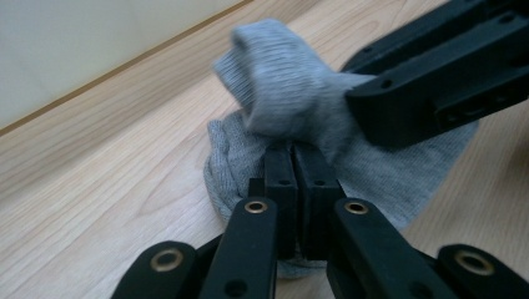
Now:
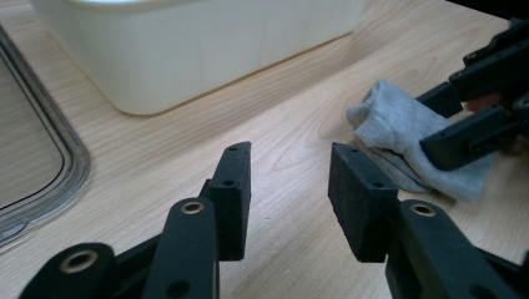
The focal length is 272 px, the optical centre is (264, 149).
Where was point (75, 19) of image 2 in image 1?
out of view
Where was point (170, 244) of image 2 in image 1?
on the gripper
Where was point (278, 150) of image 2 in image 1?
[154, 179]
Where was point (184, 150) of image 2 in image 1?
[7, 199]
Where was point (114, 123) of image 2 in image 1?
out of view
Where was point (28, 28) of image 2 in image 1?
out of view
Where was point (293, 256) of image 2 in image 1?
out of view
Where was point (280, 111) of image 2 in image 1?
[169, 112]
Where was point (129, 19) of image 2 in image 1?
out of view
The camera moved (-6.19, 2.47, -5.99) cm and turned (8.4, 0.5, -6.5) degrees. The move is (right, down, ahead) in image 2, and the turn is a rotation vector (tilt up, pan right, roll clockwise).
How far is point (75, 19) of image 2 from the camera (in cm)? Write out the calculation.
In image 1: out of view, so can't triangulate
Estimated depth ≈ 14.1 cm
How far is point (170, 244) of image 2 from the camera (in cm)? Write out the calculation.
In image 1: it moves with the camera, so can't triangulate
Estimated depth ≈ 5.7 cm
